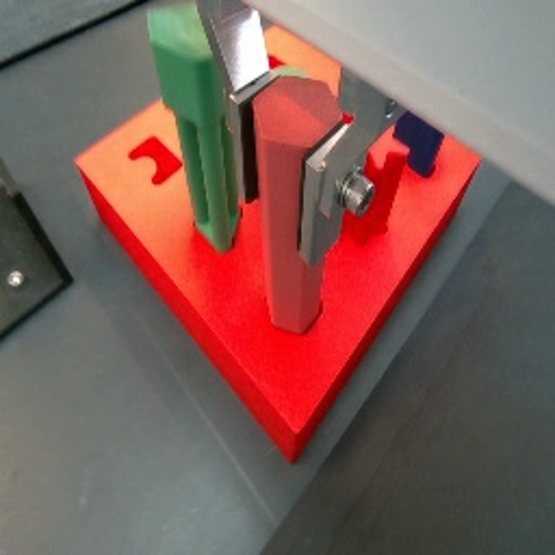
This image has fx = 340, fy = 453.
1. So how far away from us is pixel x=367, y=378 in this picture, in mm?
About 236 mm
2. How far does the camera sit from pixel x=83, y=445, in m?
About 0.215 m
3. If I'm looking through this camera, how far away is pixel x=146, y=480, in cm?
About 20.7 cm
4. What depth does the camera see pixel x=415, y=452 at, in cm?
About 17.1 cm
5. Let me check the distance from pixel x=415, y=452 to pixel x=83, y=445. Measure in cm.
About 19.9 cm
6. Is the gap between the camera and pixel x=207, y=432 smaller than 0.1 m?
No
